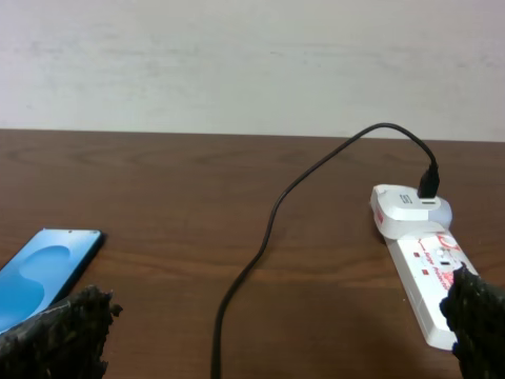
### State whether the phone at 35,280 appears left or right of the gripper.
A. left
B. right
A.

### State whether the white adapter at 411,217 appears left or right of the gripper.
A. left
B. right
B.

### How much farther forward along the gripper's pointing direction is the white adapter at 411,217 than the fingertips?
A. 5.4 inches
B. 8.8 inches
B.

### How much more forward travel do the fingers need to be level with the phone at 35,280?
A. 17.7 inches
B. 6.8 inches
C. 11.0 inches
B.

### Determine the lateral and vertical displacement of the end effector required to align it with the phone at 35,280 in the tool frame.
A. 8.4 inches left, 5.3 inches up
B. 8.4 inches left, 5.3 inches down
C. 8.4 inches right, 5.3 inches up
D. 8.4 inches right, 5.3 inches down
B.

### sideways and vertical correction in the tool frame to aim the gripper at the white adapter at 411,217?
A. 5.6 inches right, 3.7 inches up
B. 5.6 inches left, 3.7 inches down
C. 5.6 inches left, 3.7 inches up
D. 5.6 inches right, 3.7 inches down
D.

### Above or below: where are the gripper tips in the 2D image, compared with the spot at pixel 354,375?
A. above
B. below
A.

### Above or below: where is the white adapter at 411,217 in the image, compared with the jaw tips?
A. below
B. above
B.

